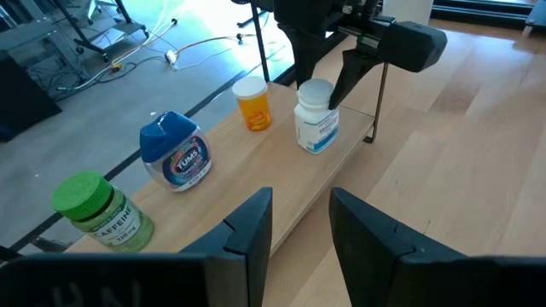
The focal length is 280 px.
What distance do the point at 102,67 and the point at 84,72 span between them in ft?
0.54

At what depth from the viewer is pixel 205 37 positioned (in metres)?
2.72

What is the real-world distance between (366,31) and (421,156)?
21.3 cm

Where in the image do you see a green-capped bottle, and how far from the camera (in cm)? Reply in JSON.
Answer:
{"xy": [96, 209], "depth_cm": 23.1}

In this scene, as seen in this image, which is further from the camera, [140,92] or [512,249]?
[140,92]

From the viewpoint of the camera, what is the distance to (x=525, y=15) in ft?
1.82

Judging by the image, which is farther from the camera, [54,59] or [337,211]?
[54,59]

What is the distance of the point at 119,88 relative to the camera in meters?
2.31

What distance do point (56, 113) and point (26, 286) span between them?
2744mm

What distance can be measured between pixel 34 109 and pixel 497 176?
8.967 feet

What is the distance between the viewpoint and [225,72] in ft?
7.16

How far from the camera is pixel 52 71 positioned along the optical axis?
2585 mm

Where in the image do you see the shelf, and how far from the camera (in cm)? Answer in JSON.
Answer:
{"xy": [257, 166], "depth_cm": 35.2}

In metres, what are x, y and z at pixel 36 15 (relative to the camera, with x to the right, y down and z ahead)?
(-2.002, -1.169, 2.296)

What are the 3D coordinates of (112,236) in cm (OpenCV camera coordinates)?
(-15.2, 7.6, 25.6)

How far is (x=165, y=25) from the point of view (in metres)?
3.13

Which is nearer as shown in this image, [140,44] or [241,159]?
[241,159]

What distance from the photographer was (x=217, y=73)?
7.188 ft

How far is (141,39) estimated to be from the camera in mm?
2956

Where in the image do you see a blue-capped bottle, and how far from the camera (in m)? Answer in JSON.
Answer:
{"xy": [177, 153], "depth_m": 0.282}

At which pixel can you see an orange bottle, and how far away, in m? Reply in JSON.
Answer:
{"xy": [253, 104], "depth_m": 0.351}
